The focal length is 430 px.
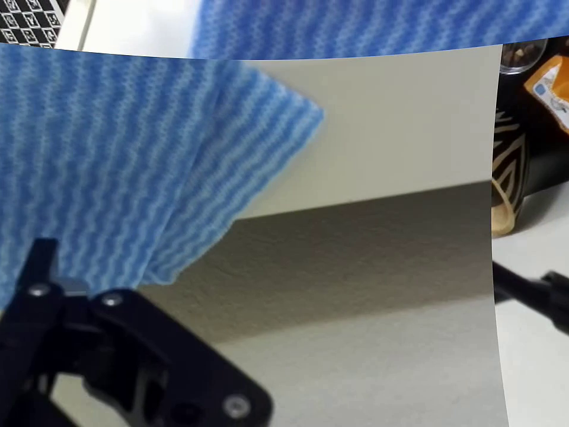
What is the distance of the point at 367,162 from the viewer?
180 mm

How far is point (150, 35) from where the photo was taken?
0.198m

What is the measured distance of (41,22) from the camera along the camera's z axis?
0.523m

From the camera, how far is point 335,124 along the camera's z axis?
177mm

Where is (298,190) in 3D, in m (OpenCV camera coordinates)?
(0.006, -0.010, 0.182)

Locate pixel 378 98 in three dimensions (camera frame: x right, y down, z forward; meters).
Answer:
(0.037, -0.046, 0.176)

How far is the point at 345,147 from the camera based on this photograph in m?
0.179

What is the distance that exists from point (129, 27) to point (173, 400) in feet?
0.602

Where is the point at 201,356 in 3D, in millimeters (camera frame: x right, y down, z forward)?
(-18, 32, 96)

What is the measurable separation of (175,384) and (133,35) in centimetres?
17.4

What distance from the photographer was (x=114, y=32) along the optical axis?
20.6 centimetres

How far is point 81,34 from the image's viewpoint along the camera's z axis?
0.213 metres

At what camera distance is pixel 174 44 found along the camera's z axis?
0.627ft

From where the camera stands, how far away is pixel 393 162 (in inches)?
7.11

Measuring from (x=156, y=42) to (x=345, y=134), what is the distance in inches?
3.79
